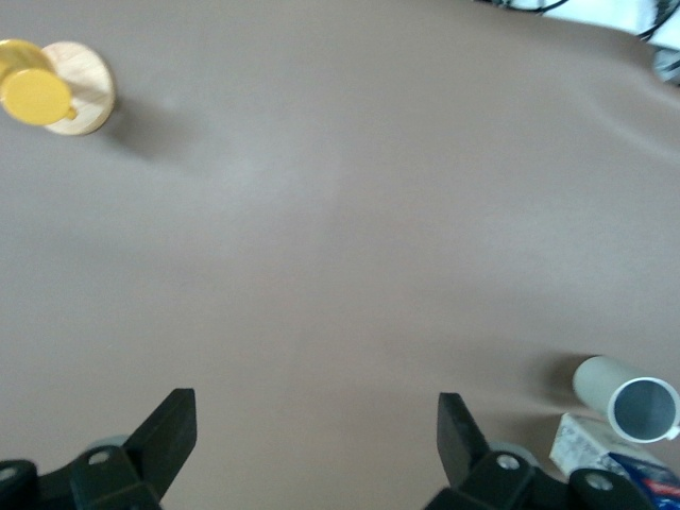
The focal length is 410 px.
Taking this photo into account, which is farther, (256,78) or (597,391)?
(256,78)

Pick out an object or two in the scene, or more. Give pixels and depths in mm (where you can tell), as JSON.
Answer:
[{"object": "milk", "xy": [611, 469]}, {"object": "cup", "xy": [639, 398], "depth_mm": 546}]

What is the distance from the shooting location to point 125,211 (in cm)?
61.3

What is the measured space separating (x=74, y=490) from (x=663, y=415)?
2.114ft

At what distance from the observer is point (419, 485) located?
0.621m

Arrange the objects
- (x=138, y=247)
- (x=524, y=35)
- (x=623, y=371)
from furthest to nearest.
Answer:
(x=138, y=247) > (x=524, y=35) > (x=623, y=371)

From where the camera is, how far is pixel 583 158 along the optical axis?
57.0 centimetres

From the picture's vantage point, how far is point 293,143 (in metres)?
0.591

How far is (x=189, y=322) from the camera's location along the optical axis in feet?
2.038

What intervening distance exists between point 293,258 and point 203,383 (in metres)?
0.238

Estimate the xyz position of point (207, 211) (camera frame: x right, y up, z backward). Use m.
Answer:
(-0.200, 0.070, -0.606)

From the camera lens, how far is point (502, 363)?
23.58 inches

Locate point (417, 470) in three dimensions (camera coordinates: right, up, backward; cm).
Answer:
(11.1, -31.9, -61.9)

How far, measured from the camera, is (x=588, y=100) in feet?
1.849

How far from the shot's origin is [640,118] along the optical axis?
0.562 m

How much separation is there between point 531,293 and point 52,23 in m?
0.797

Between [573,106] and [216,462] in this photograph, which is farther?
[216,462]

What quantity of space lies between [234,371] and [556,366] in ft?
1.562
